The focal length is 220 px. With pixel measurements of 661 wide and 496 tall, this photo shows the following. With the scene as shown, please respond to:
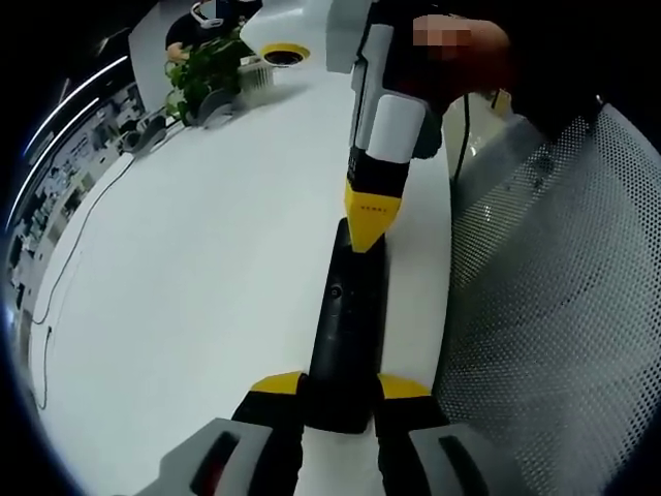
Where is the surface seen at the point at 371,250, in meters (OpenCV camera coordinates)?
(0.022, -0.009, 0.152)

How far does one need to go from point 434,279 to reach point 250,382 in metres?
0.150

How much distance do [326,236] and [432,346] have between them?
0.386 feet

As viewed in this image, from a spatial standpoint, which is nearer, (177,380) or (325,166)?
(177,380)

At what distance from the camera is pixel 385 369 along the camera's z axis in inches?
4.84

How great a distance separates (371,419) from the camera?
0.311 feet

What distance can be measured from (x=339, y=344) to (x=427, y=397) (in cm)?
5.2

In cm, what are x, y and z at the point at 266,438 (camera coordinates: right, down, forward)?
(-2.4, 5.7, 5.1)

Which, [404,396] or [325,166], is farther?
[325,166]

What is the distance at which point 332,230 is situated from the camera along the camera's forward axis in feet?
0.598

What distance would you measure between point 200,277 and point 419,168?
257 millimetres

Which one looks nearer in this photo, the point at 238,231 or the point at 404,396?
the point at 404,396

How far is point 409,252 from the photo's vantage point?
0.550ft

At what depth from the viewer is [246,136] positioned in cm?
30.0

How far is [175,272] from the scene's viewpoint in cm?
16.4

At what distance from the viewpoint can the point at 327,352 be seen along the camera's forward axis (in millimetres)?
106

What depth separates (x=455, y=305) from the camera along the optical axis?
0.149 metres

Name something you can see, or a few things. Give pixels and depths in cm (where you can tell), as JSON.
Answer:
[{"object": "green leafy potted plant", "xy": [201, 62]}, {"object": "long black remote control", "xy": [346, 320], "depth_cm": 12.5}, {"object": "thin dark cable", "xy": [73, 249]}, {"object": "broad white desk", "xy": [207, 268], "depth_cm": 16.6}]
